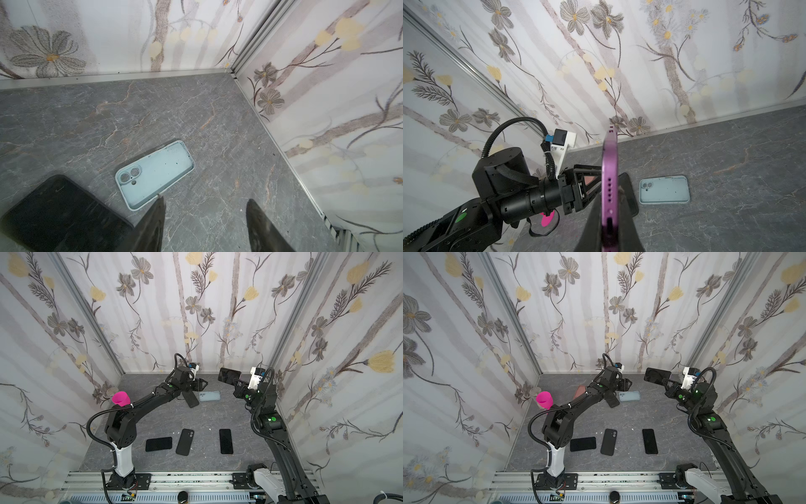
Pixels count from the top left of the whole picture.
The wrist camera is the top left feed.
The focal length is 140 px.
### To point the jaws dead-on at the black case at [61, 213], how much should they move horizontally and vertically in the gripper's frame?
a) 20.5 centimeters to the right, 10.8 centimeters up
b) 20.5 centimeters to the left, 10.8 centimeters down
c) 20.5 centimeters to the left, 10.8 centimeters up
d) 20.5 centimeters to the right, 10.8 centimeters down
b)

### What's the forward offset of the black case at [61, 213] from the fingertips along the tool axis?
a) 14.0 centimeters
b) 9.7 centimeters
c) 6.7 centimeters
c)

